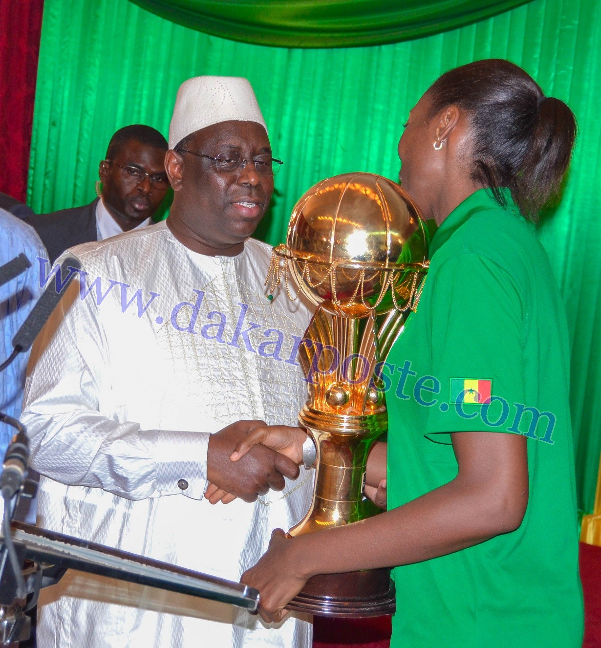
The span of the gold trophy along its longest direction is 2 feet.
Seen from the camera, of the gold trophy and the eyeglasses seen at 240,162 the further one is the eyeglasses.
The camera sees the white kufi cap at a depth of 6 feet.
